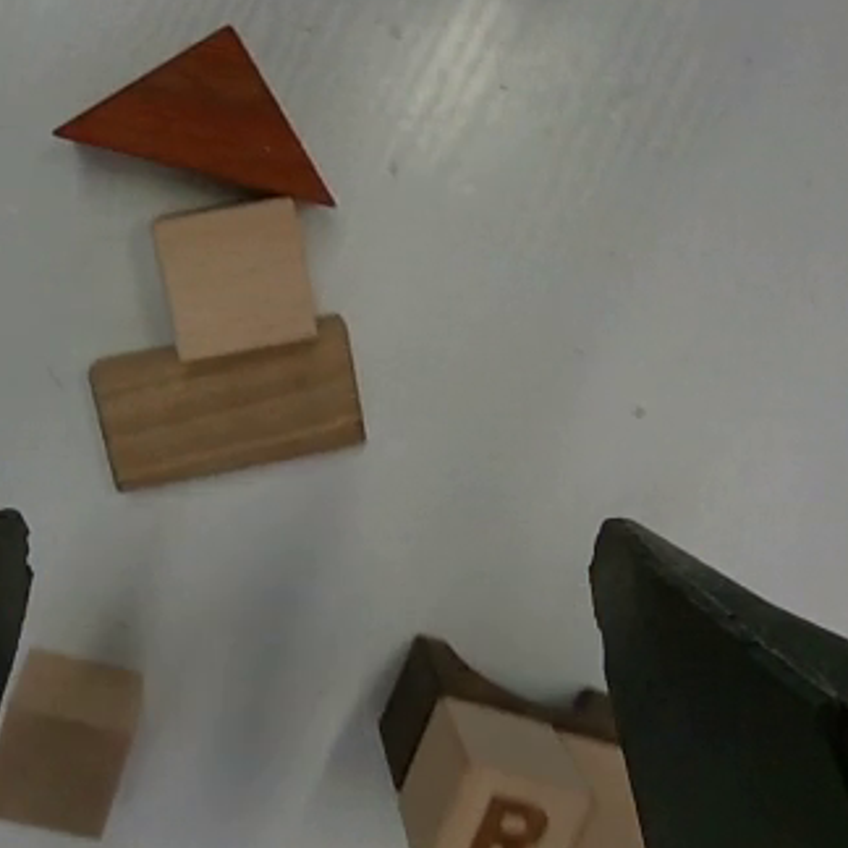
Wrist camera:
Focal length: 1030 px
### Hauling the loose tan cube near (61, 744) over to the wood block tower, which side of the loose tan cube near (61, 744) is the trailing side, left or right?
Left

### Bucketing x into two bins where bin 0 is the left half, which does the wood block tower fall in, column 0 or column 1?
Column 0

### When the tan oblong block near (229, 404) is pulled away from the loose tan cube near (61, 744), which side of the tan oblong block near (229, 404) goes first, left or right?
Right

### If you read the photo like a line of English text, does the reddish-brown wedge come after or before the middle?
Before

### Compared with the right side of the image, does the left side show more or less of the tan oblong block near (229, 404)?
More

